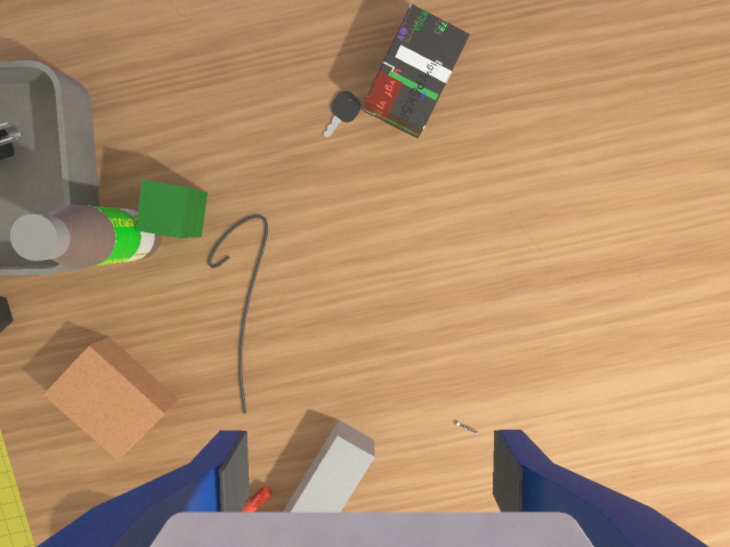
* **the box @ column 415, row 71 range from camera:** 38 cm
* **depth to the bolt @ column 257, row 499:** 44 cm
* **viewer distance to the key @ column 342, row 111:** 42 cm
